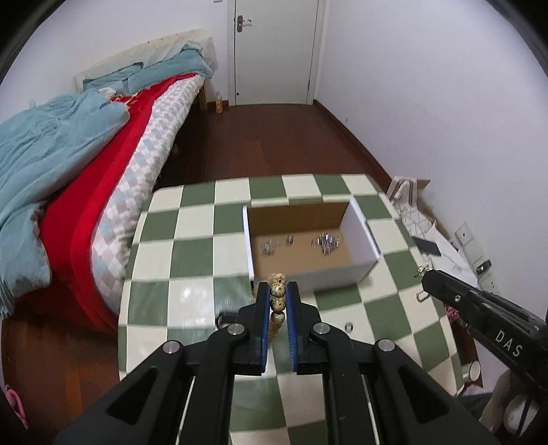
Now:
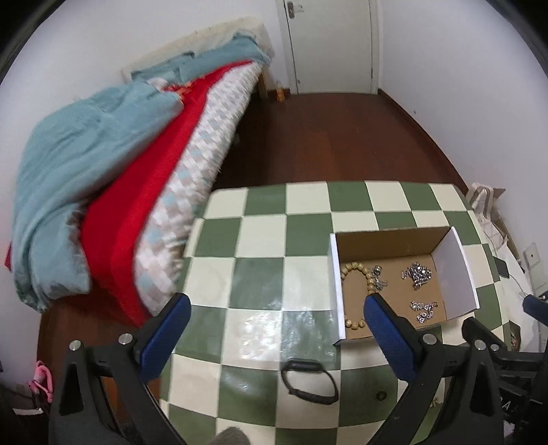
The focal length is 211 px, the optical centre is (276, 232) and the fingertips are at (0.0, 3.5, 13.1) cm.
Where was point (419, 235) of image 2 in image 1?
[323, 209]
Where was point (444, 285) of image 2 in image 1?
[351, 250]
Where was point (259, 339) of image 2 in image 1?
[196, 302]
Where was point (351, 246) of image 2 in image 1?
[262, 219]
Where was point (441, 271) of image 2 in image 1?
[348, 240]
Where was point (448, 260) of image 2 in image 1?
[351, 228]
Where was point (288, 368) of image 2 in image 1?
[220, 319]
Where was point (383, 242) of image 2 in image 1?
[292, 216]
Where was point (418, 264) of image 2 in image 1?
[326, 234]
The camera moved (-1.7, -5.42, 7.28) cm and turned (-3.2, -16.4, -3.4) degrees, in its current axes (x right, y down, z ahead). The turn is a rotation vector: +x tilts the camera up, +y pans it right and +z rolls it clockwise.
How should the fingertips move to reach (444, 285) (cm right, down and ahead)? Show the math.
In image 1: (351, 250)
Lens distortion: too large to triangulate
Estimated depth ≈ 22.1 cm
Right of the camera ≈ 23.9 cm
Down from the camera ≈ 7.5 cm
From the fingertips = (right, down, depth) − fingertips = (23.9, 7.5, 22.1) − (0.0, 3.5, 13.1) = (23.9, 4.0, 9.0) cm
Would the fingertips close on that exact spot? no
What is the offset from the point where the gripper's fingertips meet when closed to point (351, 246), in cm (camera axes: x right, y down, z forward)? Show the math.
In image 1: (262, 219)
Lens distortion: small
With the camera's turn undone = (262, 219) rotated by (3.2, 16.4, 3.4) degrees = (324, 208)
Parallax in y = 208 − 246 = -38 px
Pixels from centre = 208 − 232 = -24 px
Depth = (focal length × move down − pixels from centre × move ahead) ÷ parallax = (211 × (-5.42) − (-24) × 7.28) ÷ (-38) = (-1143.62 − (-174.72)) ÷ (-38) = -968.9 ÷ (-38) = 25.5 cm
Right of the camera ≈ 9.5 cm
Down from the camera ≈ 1.7 cm
From the fingertips = (right, down, depth) − fingertips = (9.5, 1.7, 25.5) − (0.0, 3.5, 13.1) = (9.5, -1.8, 12.4) cm
Would the fingertips close on that exact spot? no
